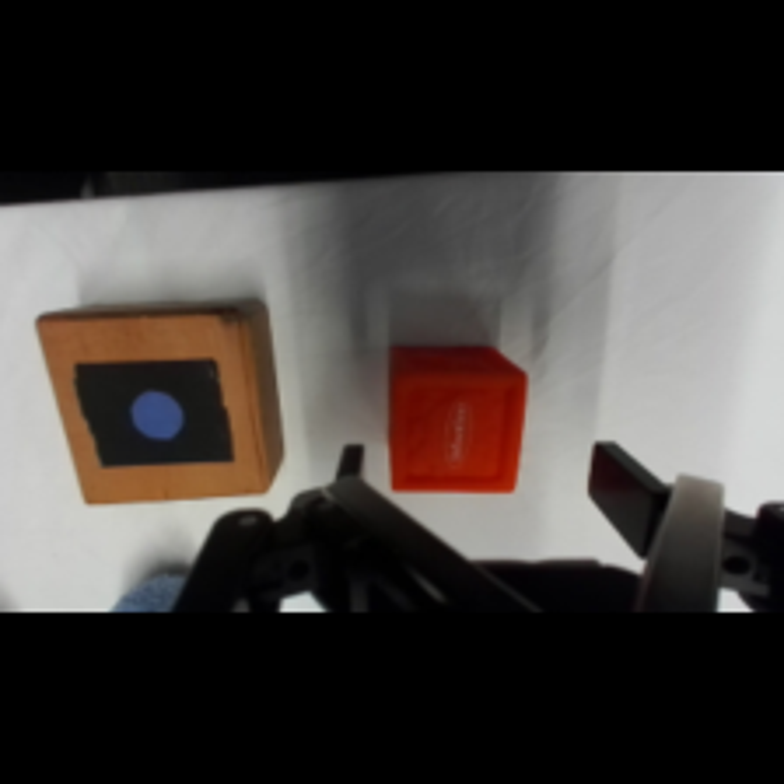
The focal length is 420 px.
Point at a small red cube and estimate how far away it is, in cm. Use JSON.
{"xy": [460, 414], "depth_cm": 17.6}
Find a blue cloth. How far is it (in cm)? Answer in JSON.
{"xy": [152, 593], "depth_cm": 22.1}
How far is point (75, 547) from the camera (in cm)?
24.3
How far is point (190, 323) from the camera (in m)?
0.175
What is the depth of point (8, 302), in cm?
20.5
